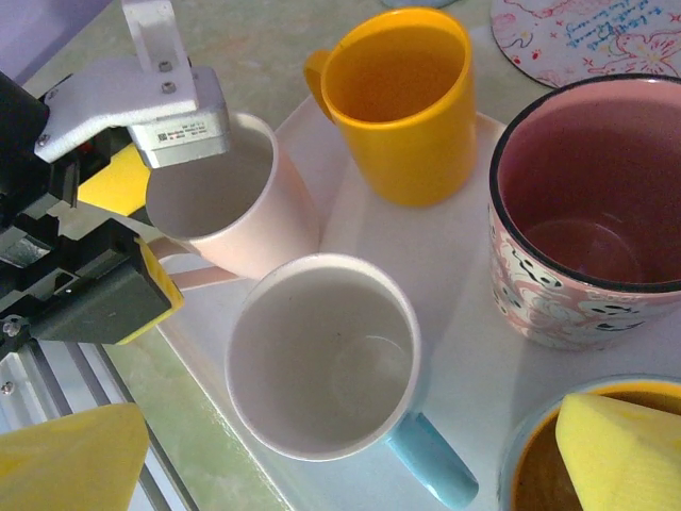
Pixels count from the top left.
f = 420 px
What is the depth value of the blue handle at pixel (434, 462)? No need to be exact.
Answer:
15 cm
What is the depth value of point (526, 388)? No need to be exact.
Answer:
23 cm
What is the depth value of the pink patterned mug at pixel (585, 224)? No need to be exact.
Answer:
24 cm
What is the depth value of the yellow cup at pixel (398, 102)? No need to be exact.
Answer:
29 cm
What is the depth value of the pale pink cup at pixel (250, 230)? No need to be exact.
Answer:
21 cm
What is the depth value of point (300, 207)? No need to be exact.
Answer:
24 cm
